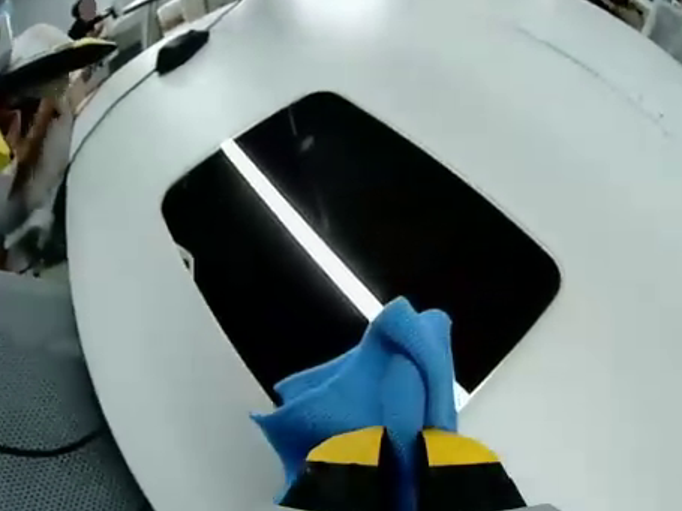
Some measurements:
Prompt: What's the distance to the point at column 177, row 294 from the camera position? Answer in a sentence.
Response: The distance from the camera to the point at column 177, row 294 is 173 mm.

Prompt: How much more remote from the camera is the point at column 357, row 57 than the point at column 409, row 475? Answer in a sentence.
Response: The distance from the camera to the point at column 357, row 57 exceeds that to the point at column 409, row 475 by 176 mm.

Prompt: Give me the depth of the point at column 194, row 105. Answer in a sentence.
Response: Measured from the camera, the point at column 194, row 105 is 269 mm away.

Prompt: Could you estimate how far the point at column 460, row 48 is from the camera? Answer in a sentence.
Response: Seen from the camera, the point at column 460, row 48 lies at a depth of 265 mm.

